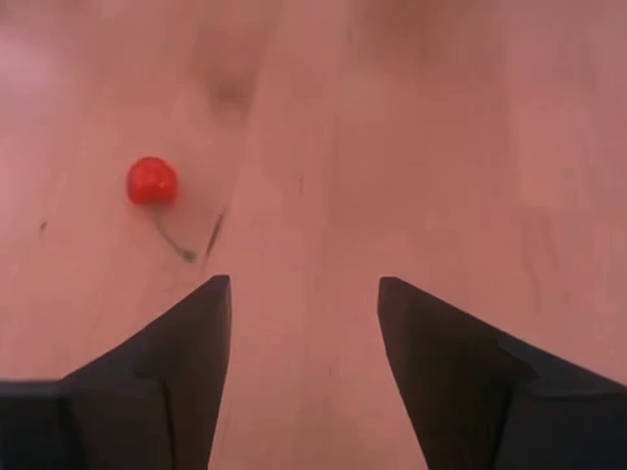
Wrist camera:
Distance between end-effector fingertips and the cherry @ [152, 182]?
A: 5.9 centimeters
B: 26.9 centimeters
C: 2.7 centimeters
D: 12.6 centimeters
D: 12.6 centimeters

